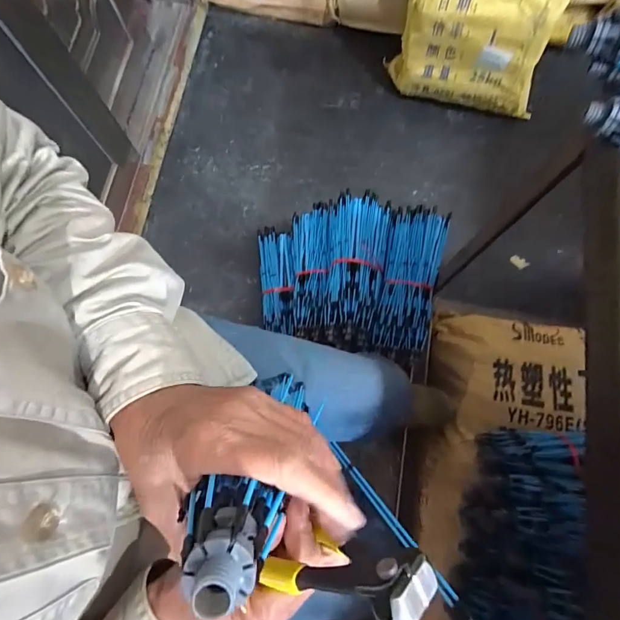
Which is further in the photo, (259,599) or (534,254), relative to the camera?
(534,254)

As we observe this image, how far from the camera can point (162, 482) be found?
191 mm

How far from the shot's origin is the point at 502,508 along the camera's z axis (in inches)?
24.04

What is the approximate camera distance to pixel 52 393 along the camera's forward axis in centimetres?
17.9

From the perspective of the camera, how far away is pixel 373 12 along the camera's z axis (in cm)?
116.6

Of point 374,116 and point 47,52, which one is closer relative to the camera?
point 47,52

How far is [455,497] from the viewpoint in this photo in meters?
0.774

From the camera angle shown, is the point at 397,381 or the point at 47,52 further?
the point at 47,52

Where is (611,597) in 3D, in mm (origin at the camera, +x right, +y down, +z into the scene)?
(408, 388, 522)

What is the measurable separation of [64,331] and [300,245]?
2.412 feet

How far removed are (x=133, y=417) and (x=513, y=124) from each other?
51.01 inches

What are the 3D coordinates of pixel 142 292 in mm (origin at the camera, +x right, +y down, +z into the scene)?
(-109, -11, 250)

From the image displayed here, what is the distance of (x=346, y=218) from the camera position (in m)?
0.830

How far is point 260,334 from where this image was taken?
1.595 ft

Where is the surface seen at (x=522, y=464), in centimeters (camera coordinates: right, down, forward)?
(36.4, 26.4, 66.1)

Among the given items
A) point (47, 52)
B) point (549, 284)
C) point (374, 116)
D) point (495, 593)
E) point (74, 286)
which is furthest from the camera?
point (374, 116)

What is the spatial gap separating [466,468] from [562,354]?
0.307 metres

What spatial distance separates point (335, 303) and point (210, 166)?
65.4cm

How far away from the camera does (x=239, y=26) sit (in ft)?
4.166

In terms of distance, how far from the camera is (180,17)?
126.1cm

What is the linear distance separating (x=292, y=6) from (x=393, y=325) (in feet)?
3.585

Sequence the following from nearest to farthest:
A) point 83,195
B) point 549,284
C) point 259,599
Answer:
point 259,599, point 83,195, point 549,284

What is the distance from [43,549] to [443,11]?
1.220 metres
